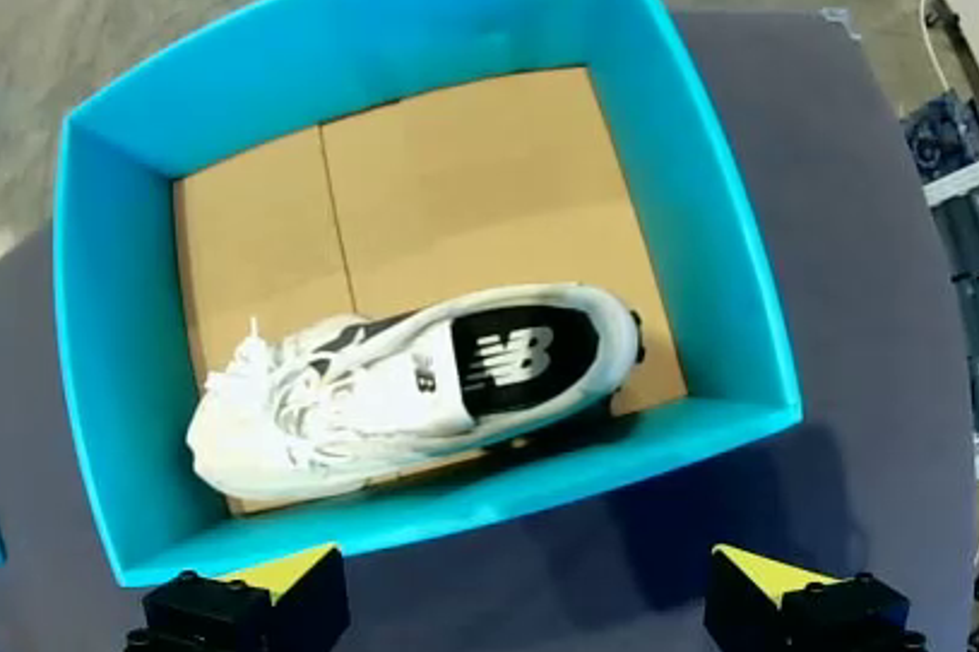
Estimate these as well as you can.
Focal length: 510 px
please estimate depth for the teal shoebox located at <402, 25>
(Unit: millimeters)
259 mm
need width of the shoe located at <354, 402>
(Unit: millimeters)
72 mm
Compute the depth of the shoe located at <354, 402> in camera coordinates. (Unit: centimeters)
24.2 cm
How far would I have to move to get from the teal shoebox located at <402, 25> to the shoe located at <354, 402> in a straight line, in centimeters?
23.5 cm
